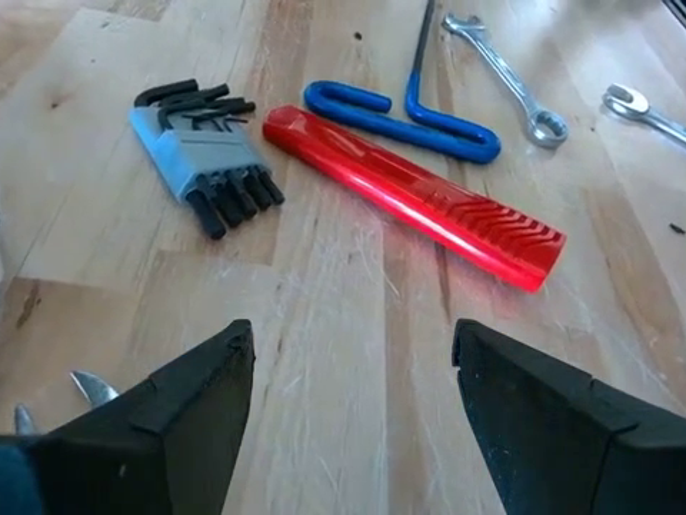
Q: Need the farther of the point at 62,196 and the point at 52,355 from the camera.
(a) the point at 62,196
(b) the point at 52,355
A: a
Q: I'd like to know the distance between the point at 23,223 and the point at 2,404.
(a) 69mm
(b) 32mm
A: a
Q: So how far away from us is the point at 277,266 in this picture?
(a) 333mm
(b) 177mm
A: b
Q: Depth to the point at 376,77, please.
(a) 270mm
(b) 148mm
A: a
Q: From the camera, how far is the point at 389,241?
(a) 56mm
(b) 85mm
(c) 129mm
(d) 196mm
A: d
Q: Can you tell how far the point at 2,404 is from the camera?
(a) 45mm
(b) 127mm
(c) 76mm
A: b
Q: How far into the scene is the point at 23,223, counting from the camera?
(a) 164mm
(b) 285mm
(c) 493mm
A: a
